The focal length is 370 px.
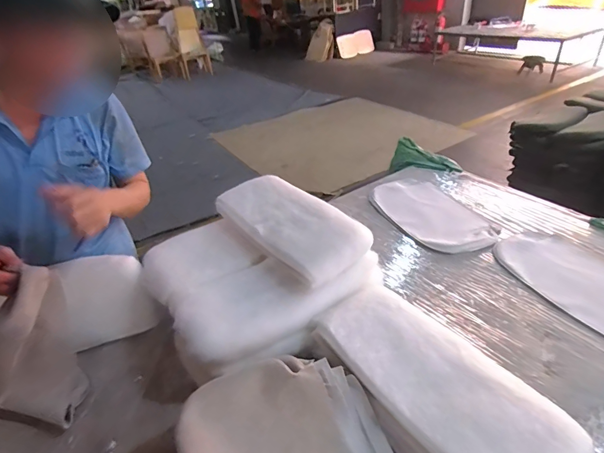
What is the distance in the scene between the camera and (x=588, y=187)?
1.800m

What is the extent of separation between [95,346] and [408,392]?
74.1 centimetres

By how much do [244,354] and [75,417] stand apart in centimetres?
38.3

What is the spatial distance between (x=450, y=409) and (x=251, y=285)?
463mm

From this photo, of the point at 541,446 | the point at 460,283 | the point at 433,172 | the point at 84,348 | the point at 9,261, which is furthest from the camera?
the point at 433,172

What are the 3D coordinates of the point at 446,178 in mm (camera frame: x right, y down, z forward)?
(578, -193, 1504)

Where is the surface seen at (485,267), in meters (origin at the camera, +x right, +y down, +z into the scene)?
(0.510, 0.114, 1.051)

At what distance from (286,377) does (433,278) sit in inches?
22.51

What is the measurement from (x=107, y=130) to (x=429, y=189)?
110.3 cm

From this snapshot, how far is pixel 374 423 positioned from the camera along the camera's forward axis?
0.647 metres

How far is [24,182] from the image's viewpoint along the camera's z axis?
0.832 m

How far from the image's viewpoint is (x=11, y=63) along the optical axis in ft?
2.586

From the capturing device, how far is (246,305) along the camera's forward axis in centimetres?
79.6

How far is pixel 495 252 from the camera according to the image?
109.5cm

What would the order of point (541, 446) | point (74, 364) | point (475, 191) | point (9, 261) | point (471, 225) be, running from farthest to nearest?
1. point (475, 191)
2. point (471, 225)
3. point (74, 364)
4. point (9, 261)
5. point (541, 446)

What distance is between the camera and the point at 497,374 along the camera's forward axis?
0.661 metres

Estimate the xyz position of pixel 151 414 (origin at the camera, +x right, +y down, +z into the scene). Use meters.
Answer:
(-0.314, 0.395, 0.778)

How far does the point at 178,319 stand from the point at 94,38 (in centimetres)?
83.2

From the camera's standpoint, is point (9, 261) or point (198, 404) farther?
point (9, 261)

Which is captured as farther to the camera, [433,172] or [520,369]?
[433,172]

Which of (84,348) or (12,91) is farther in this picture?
(84,348)

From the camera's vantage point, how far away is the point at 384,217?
1.294 metres

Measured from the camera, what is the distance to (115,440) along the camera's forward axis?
2.399 feet
